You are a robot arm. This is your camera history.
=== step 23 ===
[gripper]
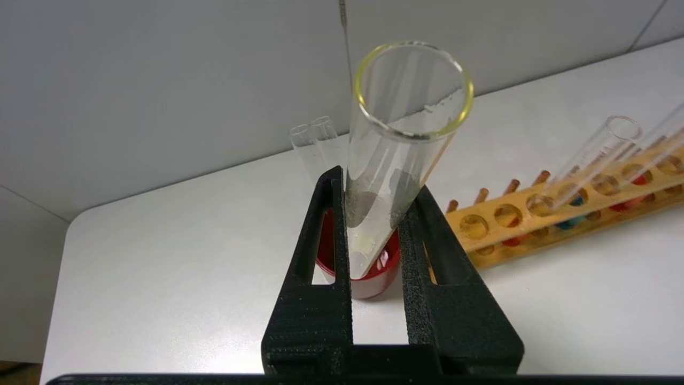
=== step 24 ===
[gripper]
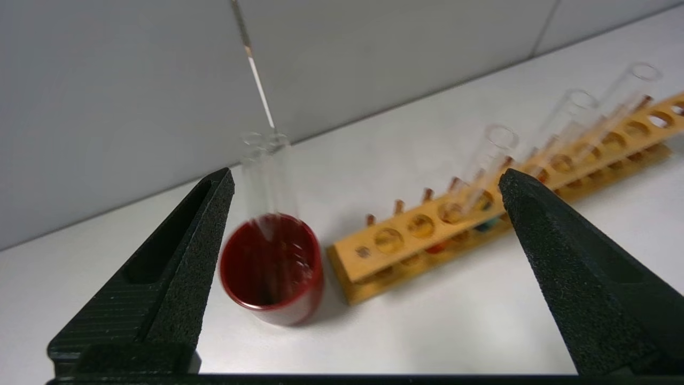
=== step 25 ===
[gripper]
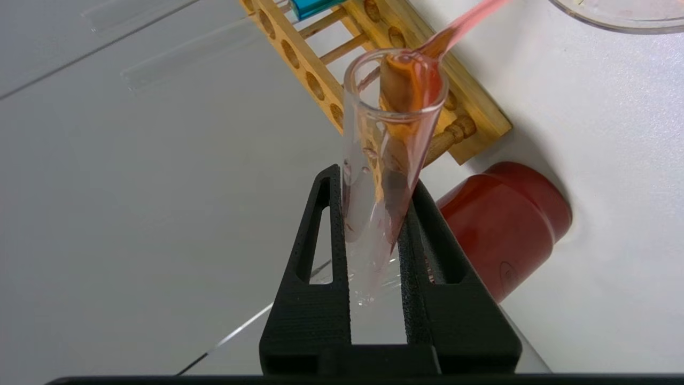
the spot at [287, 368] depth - 6.8 centimetres
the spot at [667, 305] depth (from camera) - 21.0 centimetres
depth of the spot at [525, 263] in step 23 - 34.5 centimetres
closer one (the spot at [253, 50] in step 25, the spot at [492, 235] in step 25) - The spot at [492, 235] in step 25
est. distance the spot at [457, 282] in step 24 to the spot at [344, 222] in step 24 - 13.1 centimetres
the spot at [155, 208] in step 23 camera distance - 43.6 centimetres
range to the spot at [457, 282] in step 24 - 34.4 centimetres
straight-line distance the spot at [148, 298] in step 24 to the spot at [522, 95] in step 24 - 51.9 centimetres
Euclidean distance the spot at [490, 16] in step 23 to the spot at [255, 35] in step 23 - 24.8 centimetres
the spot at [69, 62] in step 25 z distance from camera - 44.2 centimetres
